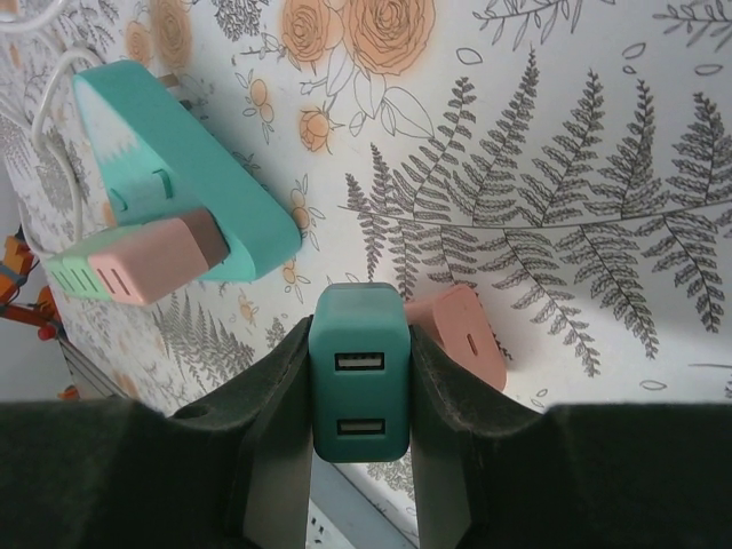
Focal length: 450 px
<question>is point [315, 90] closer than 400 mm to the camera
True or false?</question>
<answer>true</answer>
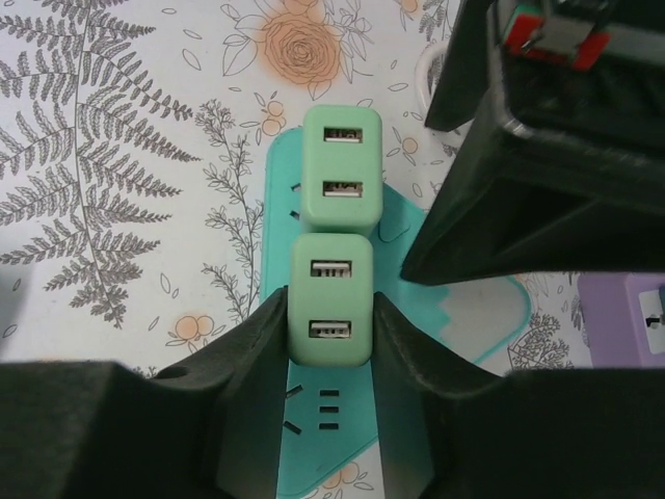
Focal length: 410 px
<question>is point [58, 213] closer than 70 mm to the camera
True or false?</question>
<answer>false</answer>
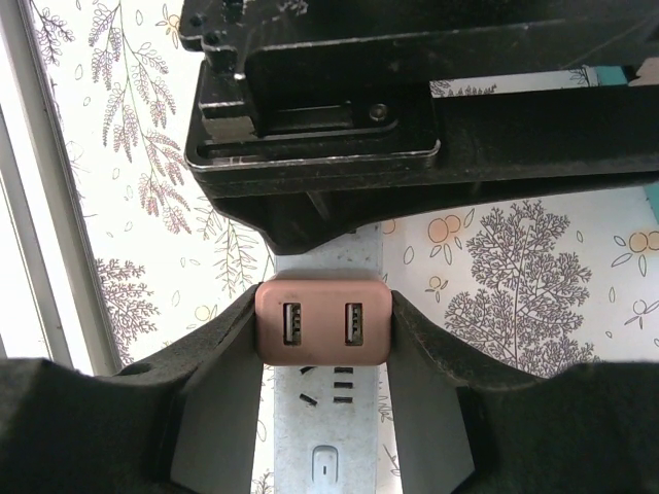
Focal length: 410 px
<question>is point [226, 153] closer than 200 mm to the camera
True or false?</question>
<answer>true</answer>
